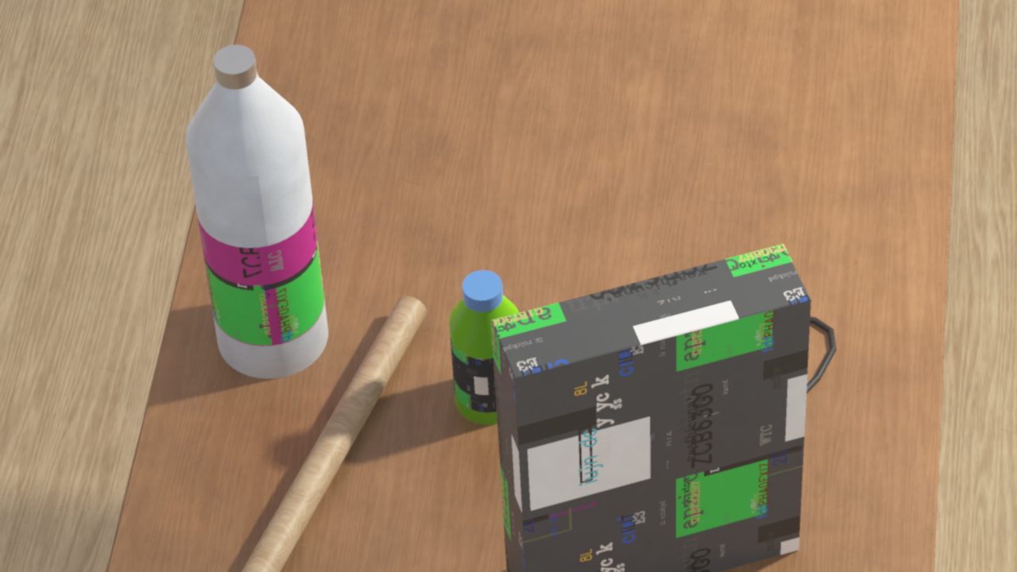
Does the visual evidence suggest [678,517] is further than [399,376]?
No

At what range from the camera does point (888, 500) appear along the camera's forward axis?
2.532 meters

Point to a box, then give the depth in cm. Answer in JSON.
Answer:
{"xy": [656, 421], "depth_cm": 233.4}

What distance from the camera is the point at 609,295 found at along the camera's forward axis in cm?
229.5

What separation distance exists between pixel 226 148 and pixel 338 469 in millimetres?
275

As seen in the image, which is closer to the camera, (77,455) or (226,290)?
(226,290)

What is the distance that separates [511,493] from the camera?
2390 millimetres

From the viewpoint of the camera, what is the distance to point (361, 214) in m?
2.742

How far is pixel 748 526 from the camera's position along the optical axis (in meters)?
2.461

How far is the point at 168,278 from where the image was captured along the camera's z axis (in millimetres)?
3968

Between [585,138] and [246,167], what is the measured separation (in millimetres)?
423

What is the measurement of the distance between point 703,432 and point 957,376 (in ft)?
4.966

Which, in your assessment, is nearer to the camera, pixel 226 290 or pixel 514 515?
pixel 514 515

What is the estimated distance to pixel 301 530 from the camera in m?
2.516

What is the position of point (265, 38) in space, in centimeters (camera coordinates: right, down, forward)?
(-20.8, -21.2, 288.0)

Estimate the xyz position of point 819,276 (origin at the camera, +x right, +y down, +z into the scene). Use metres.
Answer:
(0.249, -0.007, 2.680)

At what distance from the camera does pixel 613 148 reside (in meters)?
2.780

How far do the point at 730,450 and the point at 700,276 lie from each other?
15.1cm
